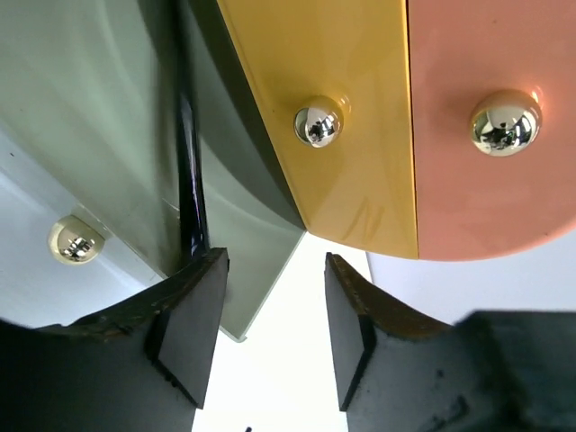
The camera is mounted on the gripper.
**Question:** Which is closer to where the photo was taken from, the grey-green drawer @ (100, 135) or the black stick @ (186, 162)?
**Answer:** The grey-green drawer, I think.

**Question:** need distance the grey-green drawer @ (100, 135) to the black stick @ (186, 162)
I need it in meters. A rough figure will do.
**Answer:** It's about 0.05m.

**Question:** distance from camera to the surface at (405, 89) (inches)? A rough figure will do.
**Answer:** 5in or so.

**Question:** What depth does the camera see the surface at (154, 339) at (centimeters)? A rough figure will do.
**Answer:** 7cm, roughly.

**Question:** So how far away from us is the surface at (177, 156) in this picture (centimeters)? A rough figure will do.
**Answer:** It's 23cm away.

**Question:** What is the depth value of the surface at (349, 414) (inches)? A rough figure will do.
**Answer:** 3in.

